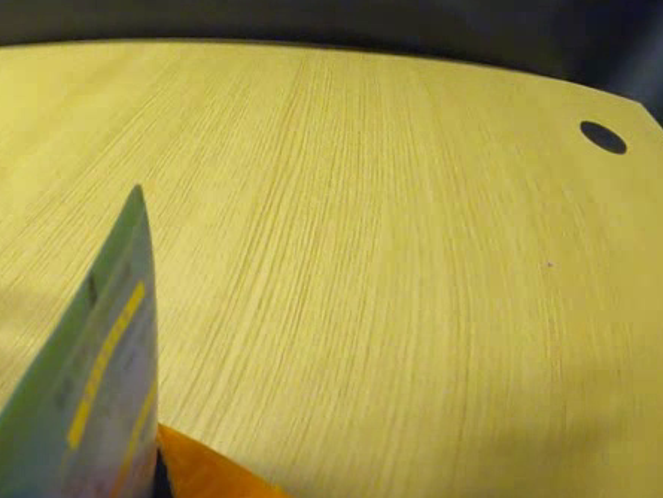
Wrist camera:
### Work out how far point (152,163) is from the camera's viewpoint. (Unit: cm) Tell me briefly.
About 36.0 cm.

### depth from camera for point (225,240)
(Unit: cm) Tell me briefly.
About 31.0 cm.

### How far is it from point (224,282) over to point (143,497) in cm? Tell me briefly.
About 19.8 cm, straight-line.

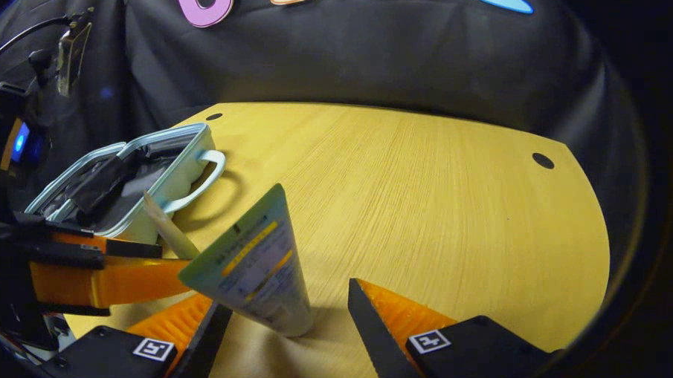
### Work out how far point (244,98) is from the camera's viewpoint. (Unit: cm) Tell me briefly.
About 69.3 cm.

### depth from camera for point (133,220)
(Unit: cm) Tell me briefly.
About 21.4 cm.

### How far is it from point (152,64) over to point (254,10) in cm? Tell me briefly.
About 58.4 cm, straight-line.

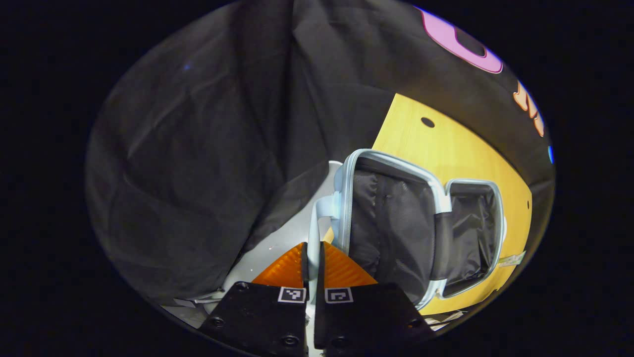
### Work out how far point (191,168) is from the camera's viewpoint. (Unit: cm) Tell me briefly.
About 26.3 cm.

### depth from camera for point (230,222)
(Unit: cm) Tell me briefly.
About 47.6 cm.

### How far is it from point (191,168) over to point (237,234) in cm? Tell me briefly.
About 39.4 cm, straight-line.

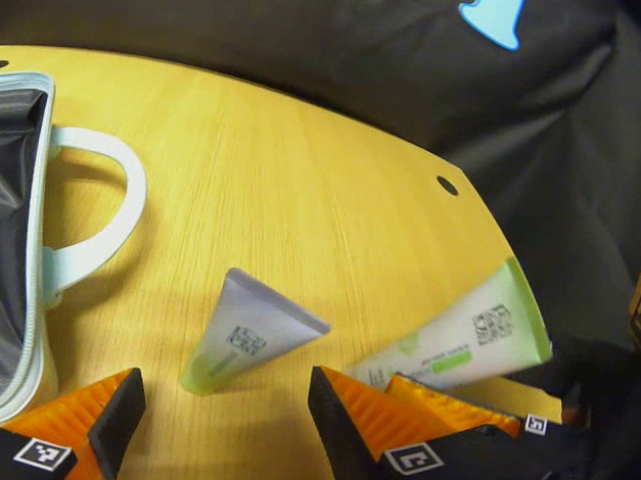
### Work out how far point (1,127) is from the camera's viewpoint. (Unit: cm) Tell me briefly.
About 17.6 cm.

### depth from camera for point (28,143)
(Unit: cm) Tell me briefly.
About 19.2 cm.

### How far is it from point (253,403) over to point (1,127) in cm? Tell me briefly.
About 34.6 cm, straight-line.

